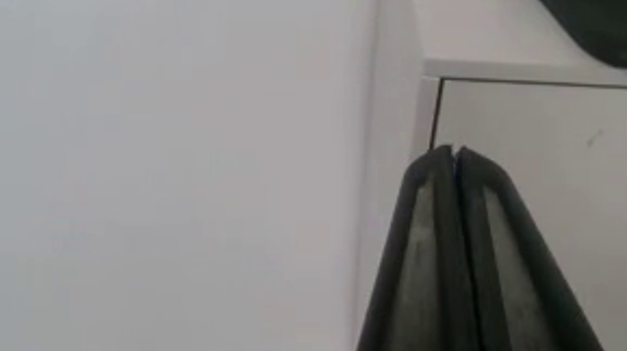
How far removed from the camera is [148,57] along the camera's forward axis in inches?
24.09

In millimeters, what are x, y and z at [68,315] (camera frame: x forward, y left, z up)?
(805, 267, -155)

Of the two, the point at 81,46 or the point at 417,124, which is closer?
the point at 417,124

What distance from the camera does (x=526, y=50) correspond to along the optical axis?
30.7cm

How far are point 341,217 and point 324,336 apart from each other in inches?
7.43

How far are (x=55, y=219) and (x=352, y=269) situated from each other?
29.9 cm

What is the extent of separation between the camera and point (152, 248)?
2.429ft

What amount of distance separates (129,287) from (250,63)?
30.5cm

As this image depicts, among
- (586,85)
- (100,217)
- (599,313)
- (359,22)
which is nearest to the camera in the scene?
(586,85)

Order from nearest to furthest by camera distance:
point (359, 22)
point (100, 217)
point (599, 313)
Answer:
1. point (599, 313)
2. point (359, 22)
3. point (100, 217)

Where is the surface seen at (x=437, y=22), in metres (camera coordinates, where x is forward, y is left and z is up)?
(0.324, -0.058, 0.071)

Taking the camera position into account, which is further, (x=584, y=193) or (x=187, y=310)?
(x=187, y=310)

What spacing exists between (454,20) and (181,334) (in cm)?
60.0

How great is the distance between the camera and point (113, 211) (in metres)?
0.712

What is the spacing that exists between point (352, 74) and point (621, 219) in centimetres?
30.4

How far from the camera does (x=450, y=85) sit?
12.03 inches

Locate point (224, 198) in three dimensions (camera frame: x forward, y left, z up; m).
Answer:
(0.698, 0.084, -0.023)

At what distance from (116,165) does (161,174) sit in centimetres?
4.1

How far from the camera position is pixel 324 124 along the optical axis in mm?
643

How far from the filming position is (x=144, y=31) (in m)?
0.598

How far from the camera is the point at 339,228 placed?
0.717 meters

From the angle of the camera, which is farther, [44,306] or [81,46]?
[44,306]

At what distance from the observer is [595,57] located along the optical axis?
305 mm
